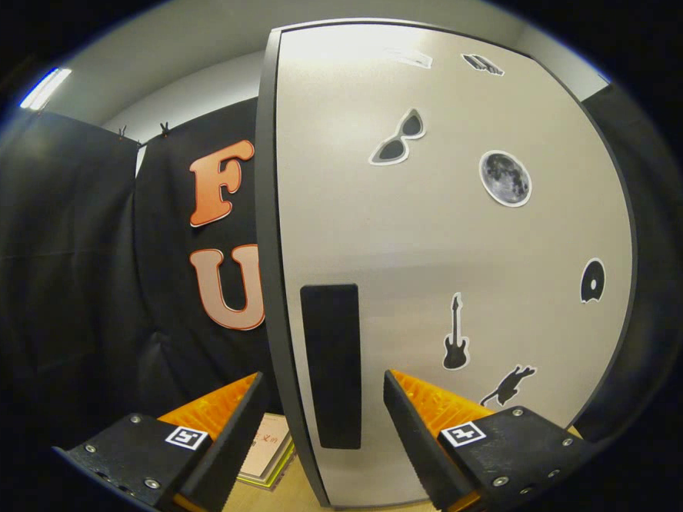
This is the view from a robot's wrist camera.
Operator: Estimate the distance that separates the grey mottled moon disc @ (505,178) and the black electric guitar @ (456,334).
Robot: 12.9cm
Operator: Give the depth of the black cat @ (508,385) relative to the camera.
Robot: 14.1cm
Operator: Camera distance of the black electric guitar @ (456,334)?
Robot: 14.8cm
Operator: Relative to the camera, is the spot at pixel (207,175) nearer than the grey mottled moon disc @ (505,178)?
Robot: no
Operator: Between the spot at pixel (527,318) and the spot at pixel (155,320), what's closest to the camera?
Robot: the spot at pixel (527,318)
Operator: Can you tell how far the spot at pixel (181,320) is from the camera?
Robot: 75.7cm
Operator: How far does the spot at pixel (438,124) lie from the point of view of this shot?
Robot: 14.9cm
